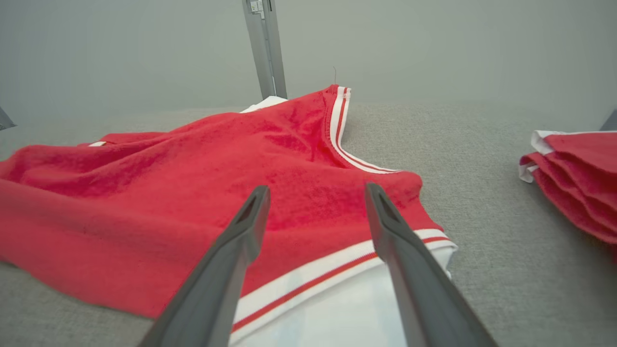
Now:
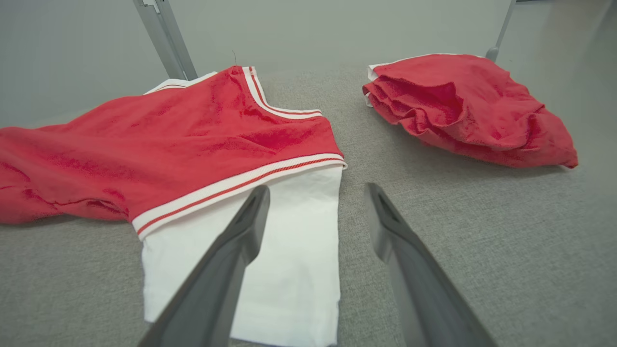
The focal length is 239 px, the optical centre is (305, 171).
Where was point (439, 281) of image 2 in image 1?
on the gripper
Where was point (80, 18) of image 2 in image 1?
[190, 16]
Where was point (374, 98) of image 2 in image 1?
[547, 178]
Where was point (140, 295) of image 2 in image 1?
out of view
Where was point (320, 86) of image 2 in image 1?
[447, 135]
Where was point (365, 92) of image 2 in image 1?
[527, 164]
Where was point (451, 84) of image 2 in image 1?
out of view
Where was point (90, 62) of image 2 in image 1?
[191, 59]
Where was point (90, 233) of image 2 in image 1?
hidden
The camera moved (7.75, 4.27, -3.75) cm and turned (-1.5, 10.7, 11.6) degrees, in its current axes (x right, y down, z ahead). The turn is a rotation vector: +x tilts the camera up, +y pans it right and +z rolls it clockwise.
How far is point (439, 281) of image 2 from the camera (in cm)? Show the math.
In image 1: it moves with the camera, so can't triangulate
Depth ≈ 6.3 cm
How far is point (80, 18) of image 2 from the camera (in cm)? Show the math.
In image 1: (190, 16)
Lens distortion: too large to triangulate
Depth ≈ 53.6 cm
